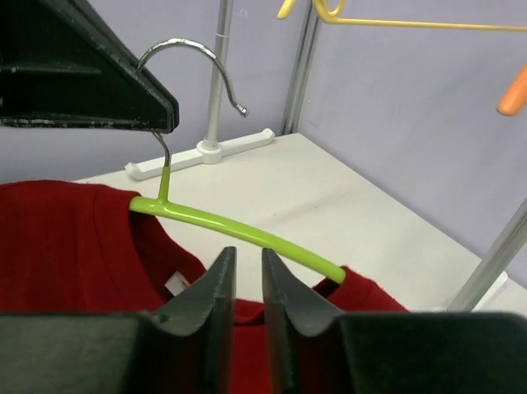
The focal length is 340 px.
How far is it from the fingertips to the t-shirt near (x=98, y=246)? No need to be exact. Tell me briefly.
9 cm, roughly.
